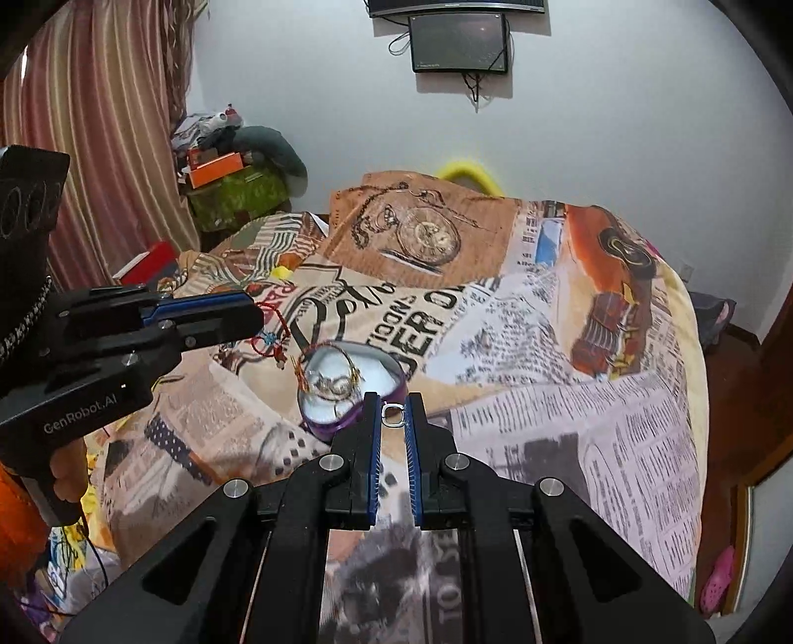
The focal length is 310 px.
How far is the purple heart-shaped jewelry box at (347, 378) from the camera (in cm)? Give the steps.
Physical span ≈ 10.0 cm
Endpoints: (298, 406), (390, 355)
Span in pixels = √((390 − 298)² + (406 − 355)²) = 105 px
Distance from the camera = focal length × physical span / span in pixels = 310 × 10.0 / 105 = 29.5 cm
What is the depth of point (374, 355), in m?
0.306
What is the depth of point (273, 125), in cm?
140.8
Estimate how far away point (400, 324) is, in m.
0.357
